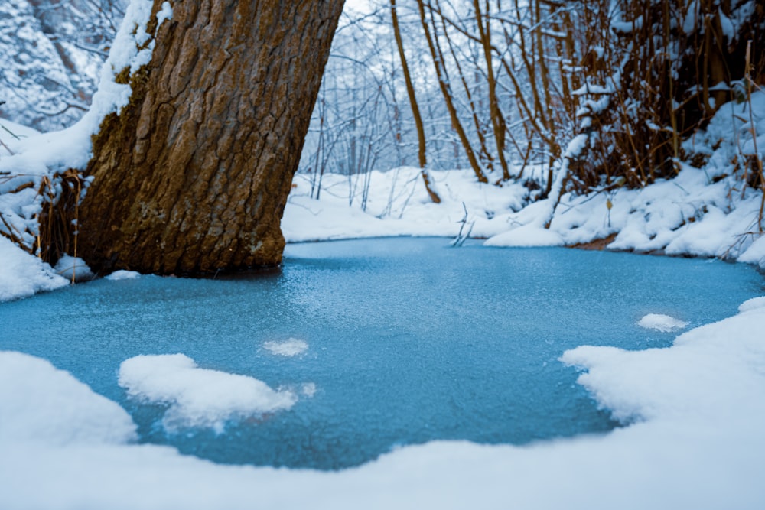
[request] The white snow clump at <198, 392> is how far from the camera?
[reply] 1.059 m
